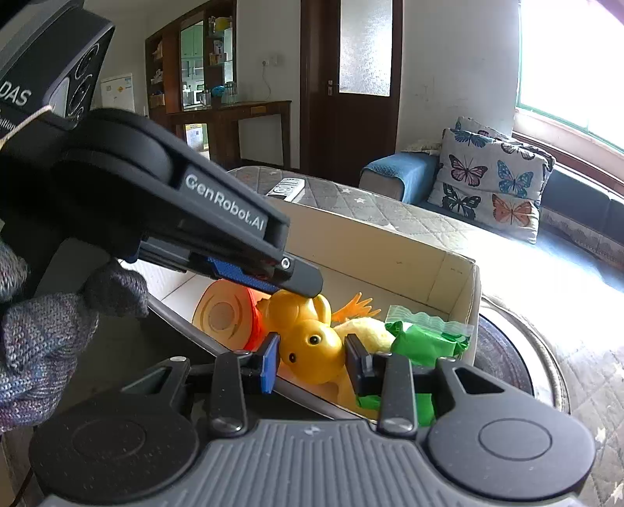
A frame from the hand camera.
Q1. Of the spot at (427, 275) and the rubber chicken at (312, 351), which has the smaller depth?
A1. the rubber chicken at (312, 351)

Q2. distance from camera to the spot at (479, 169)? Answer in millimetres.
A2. about 1237 millimetres

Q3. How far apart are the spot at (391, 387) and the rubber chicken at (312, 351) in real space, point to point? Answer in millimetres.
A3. about 60 millimetres

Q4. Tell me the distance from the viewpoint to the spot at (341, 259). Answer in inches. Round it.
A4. about 13 inches

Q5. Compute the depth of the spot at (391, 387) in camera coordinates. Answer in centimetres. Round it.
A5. about 7 centimetres

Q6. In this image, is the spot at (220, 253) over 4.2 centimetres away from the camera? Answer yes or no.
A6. yes

